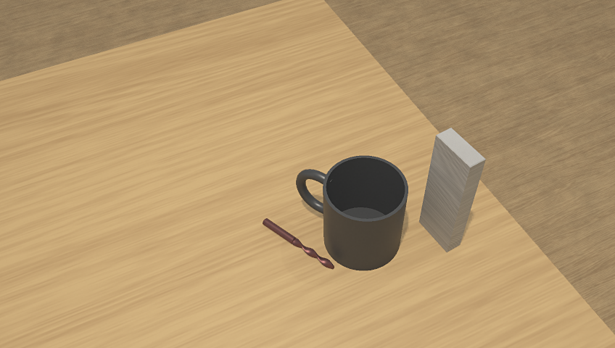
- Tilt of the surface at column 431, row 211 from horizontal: 90°
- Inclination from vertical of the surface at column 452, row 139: 90°
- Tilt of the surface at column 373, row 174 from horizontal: 90°
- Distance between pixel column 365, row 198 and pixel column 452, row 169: 4.7 inches
